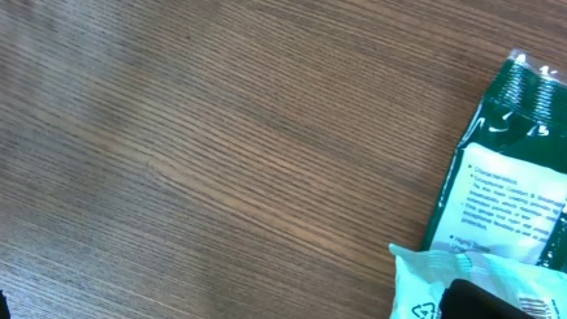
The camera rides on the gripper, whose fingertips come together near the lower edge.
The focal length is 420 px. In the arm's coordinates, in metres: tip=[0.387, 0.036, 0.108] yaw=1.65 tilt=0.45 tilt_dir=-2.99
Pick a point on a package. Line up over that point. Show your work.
Package: at (536, 288)
Spot straight below the gripper: (234, 223)
Offset right in the picture ≈ 0.134 m
Offset up in the picture ≈ -0.024 m
Picture right, in the arm's axes = (cos(yaw), sin(yaw)) = (cos(1.65), sin(1.65)) = (-0.079, 0.997)
Picture up, in the arm's axes = (-sin(yaw), cos(yaw)) = (-0.997, -0.079)
Move = offset right · picture right + offset up · picture up = 0.134 · (-0.079, 0.997) + (-0.024) · (-0.997, -0.079) = (0.013, 0.135) m
Goal = tip + move = (0.387, 0.036) + (0.013, 0.135) = (0.400, 0.171) m
Length of the move = √(0.013² + 0.135²) = 0.136 m
Lined up before moving (within 0.02 m)? 0.136 ≥ 0.02, so no
